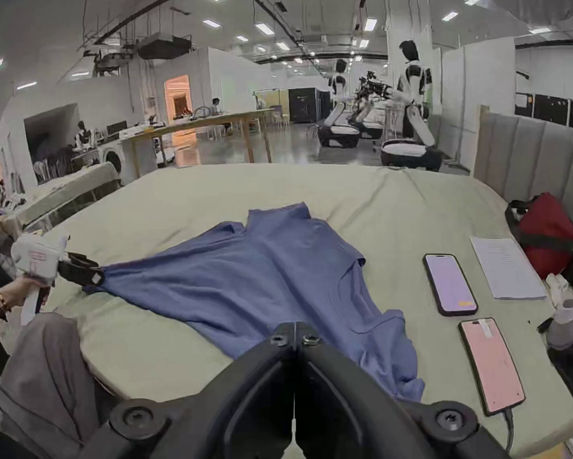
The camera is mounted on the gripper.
- measured depth of the spot at pixel [225, 99] (m): 6.7
- measured depth of the spot at pixel [399, 198] (m): 0.7
- measured depth of the spot at pixel [403, 215] (m): 0.6
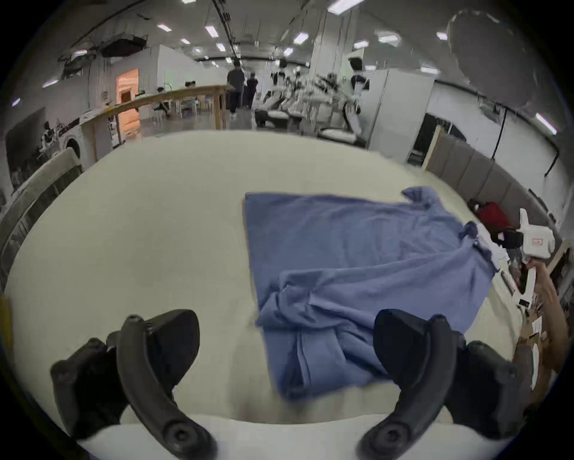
- measured depth of the spot at pixel [378, 128] (m): 2.5
- measured depth of the spot at pixel [255, 238] (m): 0.2
- measured depth of the spot at pixel [375, 234] (m): 0.3
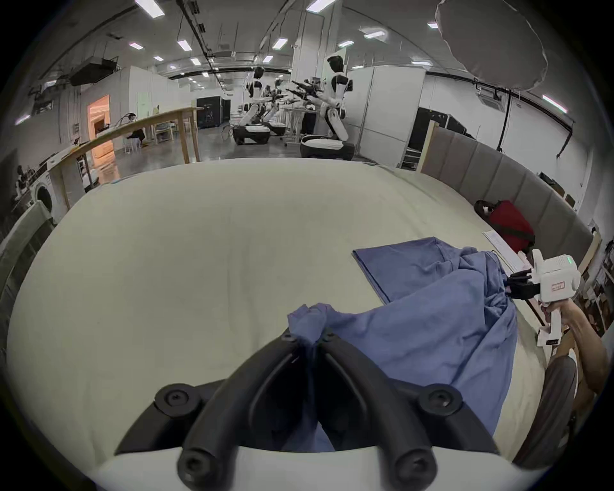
- measured depth of the spot at pixel [181, 236] (m): 0.3
- measured depth of the spot at pixel [358, 126] (m): 2.8
- measured depth of the spot at pixel [190, 213] (m): 0.3
